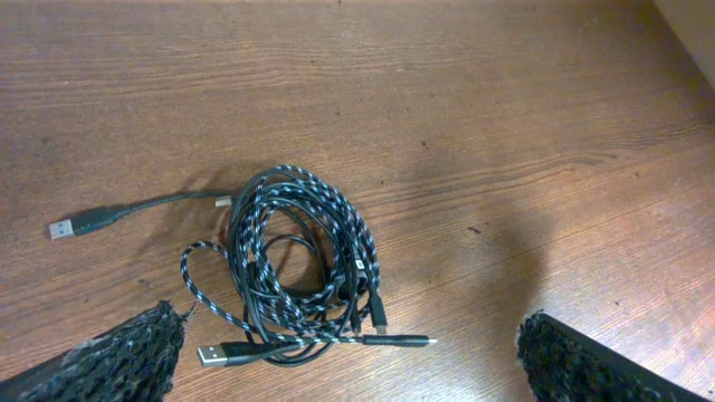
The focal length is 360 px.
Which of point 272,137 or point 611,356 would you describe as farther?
point 272,137

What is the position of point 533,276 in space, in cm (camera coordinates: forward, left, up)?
(38.6, -18.7, -8.0)

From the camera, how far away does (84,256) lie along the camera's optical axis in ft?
0.848

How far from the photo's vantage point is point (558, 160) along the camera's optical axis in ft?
1.533

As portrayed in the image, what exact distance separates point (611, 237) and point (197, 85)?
50.5cm

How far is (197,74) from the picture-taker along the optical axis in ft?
1.116

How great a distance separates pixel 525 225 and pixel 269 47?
13.38 inches

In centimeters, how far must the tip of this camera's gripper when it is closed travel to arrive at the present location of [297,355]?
19.3

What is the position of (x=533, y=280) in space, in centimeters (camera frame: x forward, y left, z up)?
(38.4, -18.6, -8.4)

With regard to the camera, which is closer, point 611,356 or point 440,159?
point 611,356

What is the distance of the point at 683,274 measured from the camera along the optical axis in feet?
1.551

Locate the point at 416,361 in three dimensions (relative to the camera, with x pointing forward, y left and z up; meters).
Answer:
(0.311, -0.050, -0.137)

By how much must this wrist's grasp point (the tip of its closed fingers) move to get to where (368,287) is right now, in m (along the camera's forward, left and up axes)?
(0.199, -0.009, -0.036)

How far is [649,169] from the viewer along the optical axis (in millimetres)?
530

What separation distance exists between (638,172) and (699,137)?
8.38 inches

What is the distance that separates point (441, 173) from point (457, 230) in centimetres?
6.5

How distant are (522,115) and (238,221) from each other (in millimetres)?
390

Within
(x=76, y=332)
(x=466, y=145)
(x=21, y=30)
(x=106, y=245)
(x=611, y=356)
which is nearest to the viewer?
(x=611, y=356)

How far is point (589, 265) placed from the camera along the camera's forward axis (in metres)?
0.419

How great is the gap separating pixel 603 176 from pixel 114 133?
0.567 meters

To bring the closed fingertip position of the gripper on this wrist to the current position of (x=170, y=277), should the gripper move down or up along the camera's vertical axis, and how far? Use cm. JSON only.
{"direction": "down", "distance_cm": 2.3}

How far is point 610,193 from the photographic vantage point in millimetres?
479

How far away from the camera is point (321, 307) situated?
0.921 feet

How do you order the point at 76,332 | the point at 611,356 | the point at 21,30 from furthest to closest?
the point at 21,30
the point at 76,332
the point at 611,356

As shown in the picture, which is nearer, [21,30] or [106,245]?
[106,245]

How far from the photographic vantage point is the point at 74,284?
0.250m

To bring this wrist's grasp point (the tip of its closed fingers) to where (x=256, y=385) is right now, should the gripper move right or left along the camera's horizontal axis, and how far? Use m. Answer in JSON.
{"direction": "left", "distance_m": 0.074}
